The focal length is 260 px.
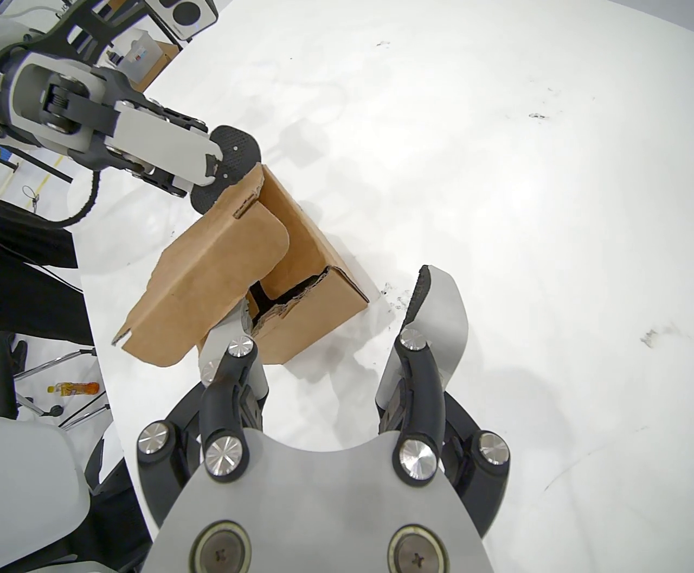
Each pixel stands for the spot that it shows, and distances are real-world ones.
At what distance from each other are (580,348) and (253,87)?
400 mm

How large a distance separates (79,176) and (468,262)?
627 mm

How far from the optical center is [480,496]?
6.0 centimetres

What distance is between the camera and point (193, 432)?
8.1 centimetres

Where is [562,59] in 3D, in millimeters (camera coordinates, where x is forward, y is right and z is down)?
(172, 180, -172)

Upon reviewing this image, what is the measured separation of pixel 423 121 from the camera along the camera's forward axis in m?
0.205

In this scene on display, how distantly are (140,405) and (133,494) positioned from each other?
0.570 metres

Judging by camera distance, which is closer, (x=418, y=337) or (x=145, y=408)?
(x=418, y=337)

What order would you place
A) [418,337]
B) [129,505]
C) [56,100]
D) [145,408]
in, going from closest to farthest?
1. [418,337]
2. [56,100]
3. [145,408]
4. [129,505]

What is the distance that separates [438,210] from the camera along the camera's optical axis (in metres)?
0.180

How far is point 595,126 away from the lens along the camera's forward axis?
0.153 m

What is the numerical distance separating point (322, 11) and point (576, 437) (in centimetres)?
47.2

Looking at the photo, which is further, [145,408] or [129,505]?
[129,505]

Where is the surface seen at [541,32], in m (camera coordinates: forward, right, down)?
(0.184, 0.177, -0.207)

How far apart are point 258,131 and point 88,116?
203mm

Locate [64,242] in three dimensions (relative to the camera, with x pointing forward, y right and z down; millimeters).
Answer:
(820, -842, -136)

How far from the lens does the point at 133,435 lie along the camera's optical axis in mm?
239

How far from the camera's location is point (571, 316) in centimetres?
13.4

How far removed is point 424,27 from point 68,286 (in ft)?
3.436

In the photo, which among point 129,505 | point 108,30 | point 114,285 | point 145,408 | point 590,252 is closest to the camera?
point 590,252

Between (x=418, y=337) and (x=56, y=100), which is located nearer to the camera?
(x=418, y=337)

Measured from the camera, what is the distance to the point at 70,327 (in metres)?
0.764

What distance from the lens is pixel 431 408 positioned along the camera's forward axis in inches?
2.52
